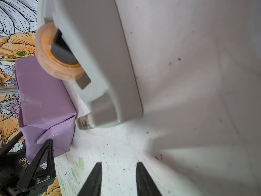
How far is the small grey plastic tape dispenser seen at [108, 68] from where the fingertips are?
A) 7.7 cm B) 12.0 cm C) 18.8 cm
A
